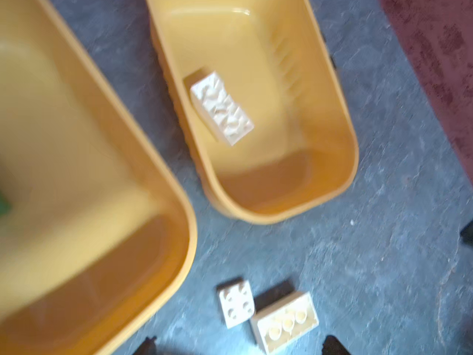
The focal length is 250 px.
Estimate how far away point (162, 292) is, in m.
0.167
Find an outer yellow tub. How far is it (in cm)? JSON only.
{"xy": [17, 301], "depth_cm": 18.4}
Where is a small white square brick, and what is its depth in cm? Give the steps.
Location: (236, 294)
Opposite edges: (221, 308), (253, 299)
Apparent span = √((253 - 221)² + (308 - 299)²) = 33 px
Real span ≈ 3.2 cm
Distance = focal length · real span / apparent span = 250 · 3.2 / 33 = 24.2 cm
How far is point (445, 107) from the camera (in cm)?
47.4
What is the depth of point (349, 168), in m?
0.250
